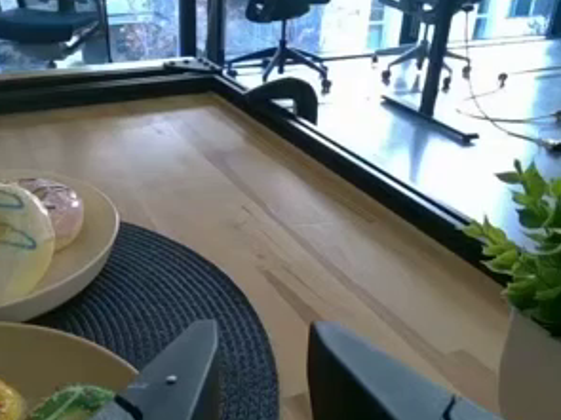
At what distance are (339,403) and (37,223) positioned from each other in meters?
0.305

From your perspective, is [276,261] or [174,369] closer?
[174,369]

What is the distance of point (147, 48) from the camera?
3.466m

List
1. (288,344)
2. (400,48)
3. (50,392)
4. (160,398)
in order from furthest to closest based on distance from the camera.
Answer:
(400,48)
(288,344)
(50,392)
(160,398)

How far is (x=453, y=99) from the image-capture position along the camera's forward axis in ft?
13.020

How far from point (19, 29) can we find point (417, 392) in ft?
10.327

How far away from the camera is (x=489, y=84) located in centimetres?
430.8

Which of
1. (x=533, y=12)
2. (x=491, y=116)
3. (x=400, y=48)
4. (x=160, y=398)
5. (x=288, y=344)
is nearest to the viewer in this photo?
(x=160, y=398)

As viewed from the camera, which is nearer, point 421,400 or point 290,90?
point 421,400

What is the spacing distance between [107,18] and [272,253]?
10.545ft

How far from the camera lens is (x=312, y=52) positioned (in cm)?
422.7

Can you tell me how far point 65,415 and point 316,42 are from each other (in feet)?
13.679

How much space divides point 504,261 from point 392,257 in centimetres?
17.9

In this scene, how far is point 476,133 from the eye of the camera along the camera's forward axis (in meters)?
3.469

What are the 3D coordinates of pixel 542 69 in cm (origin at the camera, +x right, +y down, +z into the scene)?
(187.9, -101.1, 470.7)

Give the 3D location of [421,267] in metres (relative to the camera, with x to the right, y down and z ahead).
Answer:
(0.096, 0.040, 0.437)

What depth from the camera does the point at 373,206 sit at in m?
0.517

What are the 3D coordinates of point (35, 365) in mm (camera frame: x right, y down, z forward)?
(-120, 76, 286)

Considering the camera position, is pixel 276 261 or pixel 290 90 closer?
pixel 276 261

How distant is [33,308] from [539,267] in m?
0.255

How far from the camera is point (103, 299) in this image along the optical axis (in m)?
0.369

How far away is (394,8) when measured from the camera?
419.0 centimetres

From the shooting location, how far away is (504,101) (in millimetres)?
3992
